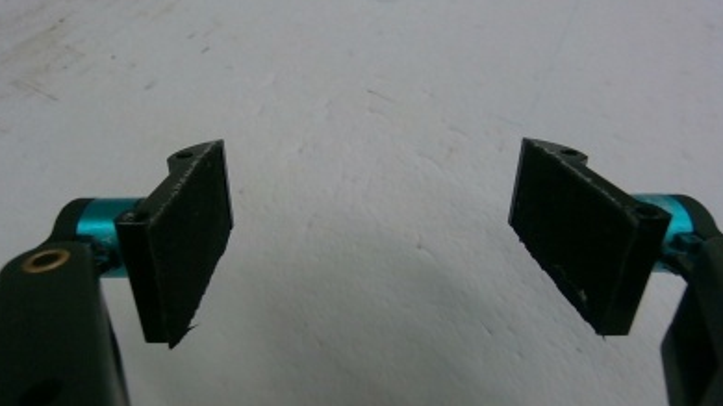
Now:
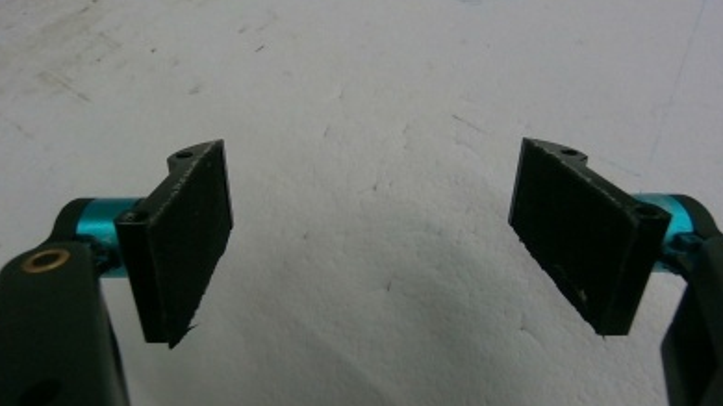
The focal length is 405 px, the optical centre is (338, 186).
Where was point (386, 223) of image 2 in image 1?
[309, 176]
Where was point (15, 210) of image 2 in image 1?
out of view
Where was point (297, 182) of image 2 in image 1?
[235, 150]
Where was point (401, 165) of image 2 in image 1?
[323, 131]
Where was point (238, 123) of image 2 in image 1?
[186, 108]
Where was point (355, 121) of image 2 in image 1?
[285, 100]
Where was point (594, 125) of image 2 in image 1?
[486, 89]
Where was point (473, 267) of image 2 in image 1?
[380, 203]
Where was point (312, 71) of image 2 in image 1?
[250, 64]
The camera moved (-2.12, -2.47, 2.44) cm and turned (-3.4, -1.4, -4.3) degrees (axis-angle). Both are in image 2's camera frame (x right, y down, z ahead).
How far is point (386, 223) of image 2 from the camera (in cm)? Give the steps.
In image 1: (309, 176)
Lens distortion: small
With the camera's turn undone = (309, 176) rotated by (3.4, 1.4, 4.3) degrees = (321, 150)
Disparity in y = 150 - 223 = -73 px
Pixels from centre = 150 - 186 = -36 px
Depth = (focal length * move down - pixels from centre * move ahead) / disparity = (405 * (-2.47) - (-36) * 2.44) / (-73) = (-1000.35 - (-87.84)) / (-73) = -912.51 / (-73) = 12.5 cm
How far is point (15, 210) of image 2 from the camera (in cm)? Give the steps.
In image 1: out of view, so can't triangulate
Depth ≈ 12.7 cm
